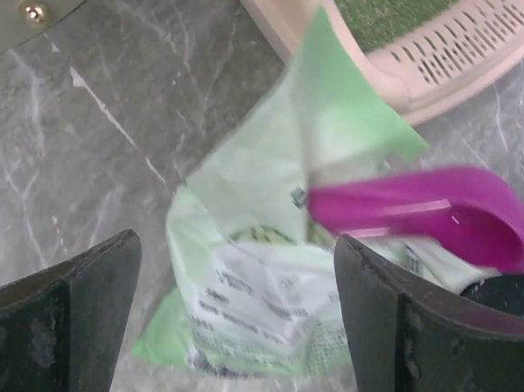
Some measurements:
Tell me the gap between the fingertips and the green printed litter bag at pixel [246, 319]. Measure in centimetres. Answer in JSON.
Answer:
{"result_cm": 13.6}
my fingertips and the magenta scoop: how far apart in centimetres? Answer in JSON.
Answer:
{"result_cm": 11.5}
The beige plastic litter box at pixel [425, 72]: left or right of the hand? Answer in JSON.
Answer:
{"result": "right"}
